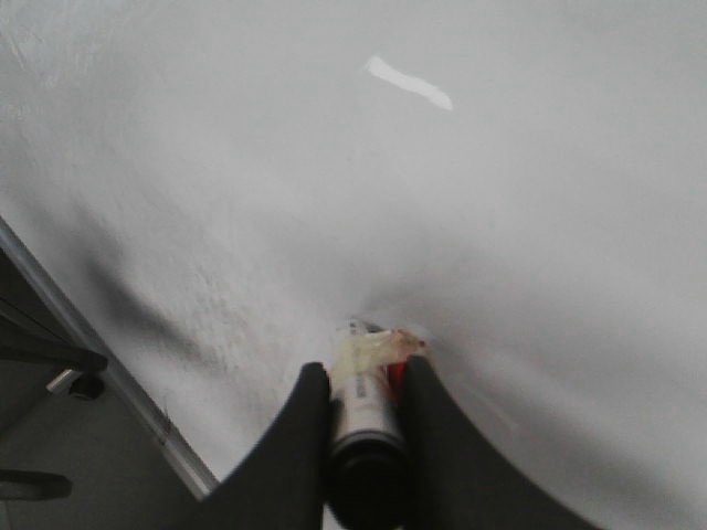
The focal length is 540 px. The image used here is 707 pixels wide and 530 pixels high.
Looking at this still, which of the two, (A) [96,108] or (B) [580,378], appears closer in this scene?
(B) [580,378]

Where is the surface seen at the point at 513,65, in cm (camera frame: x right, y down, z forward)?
(4.6, -5.6, 16.3)

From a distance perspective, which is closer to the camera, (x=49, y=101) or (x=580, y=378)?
(x=580, y=378)

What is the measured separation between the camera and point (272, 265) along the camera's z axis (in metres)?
0.237

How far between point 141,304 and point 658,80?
27.1cm

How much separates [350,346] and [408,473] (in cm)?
6.4

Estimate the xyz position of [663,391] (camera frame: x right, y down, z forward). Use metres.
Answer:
(0.085, 0.039, 0.152)

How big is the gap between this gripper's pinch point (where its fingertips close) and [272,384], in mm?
142

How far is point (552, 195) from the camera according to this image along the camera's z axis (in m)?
0.161

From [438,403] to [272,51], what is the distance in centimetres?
17.6

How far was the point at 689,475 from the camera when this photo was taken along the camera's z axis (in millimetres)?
152

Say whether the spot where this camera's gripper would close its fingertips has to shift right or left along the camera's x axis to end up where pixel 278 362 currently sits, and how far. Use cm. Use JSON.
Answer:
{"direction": "left", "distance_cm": 3.6}

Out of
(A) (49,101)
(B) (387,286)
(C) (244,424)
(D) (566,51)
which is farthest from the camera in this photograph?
(A) (49,101)

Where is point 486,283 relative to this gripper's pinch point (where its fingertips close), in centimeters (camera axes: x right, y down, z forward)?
(4.2, -2.2, 6.1)

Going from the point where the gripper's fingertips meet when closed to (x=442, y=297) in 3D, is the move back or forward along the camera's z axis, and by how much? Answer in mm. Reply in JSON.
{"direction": "forward", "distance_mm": 72}

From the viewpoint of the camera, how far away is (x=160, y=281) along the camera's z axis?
0.293 metres

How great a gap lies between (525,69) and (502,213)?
1.71 inches

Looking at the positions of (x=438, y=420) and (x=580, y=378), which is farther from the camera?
(x=580, y=378)

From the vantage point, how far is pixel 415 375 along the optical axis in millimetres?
101

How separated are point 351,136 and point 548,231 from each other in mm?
80

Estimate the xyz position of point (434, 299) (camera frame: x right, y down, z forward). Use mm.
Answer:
(27, 16, 191)

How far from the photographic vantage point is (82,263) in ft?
1.144

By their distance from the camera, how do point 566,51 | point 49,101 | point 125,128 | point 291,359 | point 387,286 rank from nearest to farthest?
point 566,51, point 387,286, point 291,359, point 125,128, point 49,101

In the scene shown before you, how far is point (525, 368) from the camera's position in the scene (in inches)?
6.90

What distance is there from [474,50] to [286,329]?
13.7 cm

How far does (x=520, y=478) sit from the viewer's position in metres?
0.071

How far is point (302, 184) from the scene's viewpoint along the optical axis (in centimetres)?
22.0
